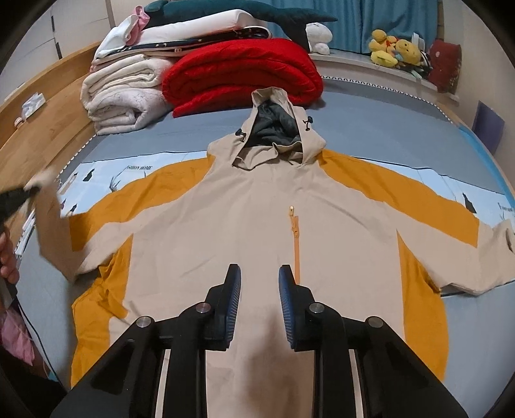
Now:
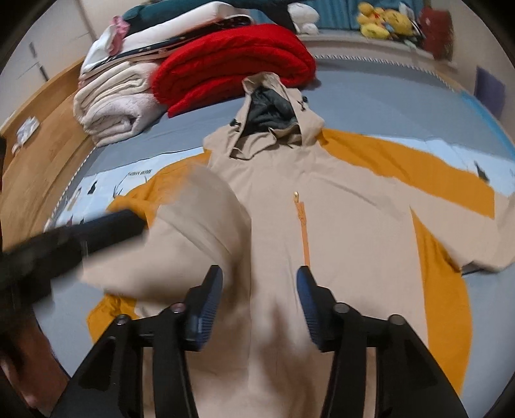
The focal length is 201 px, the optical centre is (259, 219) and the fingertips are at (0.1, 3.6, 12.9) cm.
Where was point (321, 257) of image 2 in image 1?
[310, 267]
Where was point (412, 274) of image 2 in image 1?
[394, 291]
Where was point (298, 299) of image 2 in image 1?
[279, 298]
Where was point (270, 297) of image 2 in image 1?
[259, 300]
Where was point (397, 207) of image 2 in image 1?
[384, 230]
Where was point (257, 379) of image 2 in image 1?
[242, 378]
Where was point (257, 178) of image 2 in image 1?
[257, 189]
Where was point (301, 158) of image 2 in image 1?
[299, 175]
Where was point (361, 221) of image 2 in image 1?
[350, 239]
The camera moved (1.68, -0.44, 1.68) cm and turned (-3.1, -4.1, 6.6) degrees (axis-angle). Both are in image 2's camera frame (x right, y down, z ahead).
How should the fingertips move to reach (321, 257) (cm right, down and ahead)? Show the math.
Match in image 1: (310, 267)
Lens distortion: small
Without the rotation = (310, 267) rotated by (3.1, 4.1, -6.6) degrees = (330, 250)
Disparity in x = 330 - 321 = 9 px, too small to triangulate
Depth ≈ 24.8 cm
Right of the camera ≈ 8.0 cm
Down from the camera ≈ 4.9 cm
Offset = (right, down, depth) - fingertips = (8.0, 4.9, 24.8) - (0.1, 3.6, 12.9) = (7.9, 1.3, 11.9) cm
Between the fingers? no
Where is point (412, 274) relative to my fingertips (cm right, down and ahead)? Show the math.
Match in image 1: (394, 291)
Lens distortion: too large to triangulate
Depth ≈ 20.1 cm
Right of the camera ≈ 20.2 cm
Down from the camera ≈ 7.3 cm
Offset = (right, down, depth) - fingertips = (20.2, 7.3, 20.1) - (0.1, 3.6, 12.9) = (20.1, 3.7, 7.2) cm
Between the fingers? no
